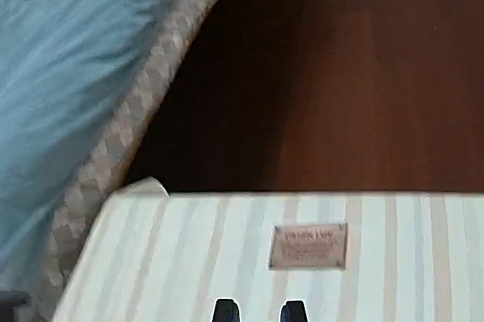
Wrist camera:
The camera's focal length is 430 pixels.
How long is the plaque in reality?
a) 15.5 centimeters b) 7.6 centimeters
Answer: b
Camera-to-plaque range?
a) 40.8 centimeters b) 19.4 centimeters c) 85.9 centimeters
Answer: a
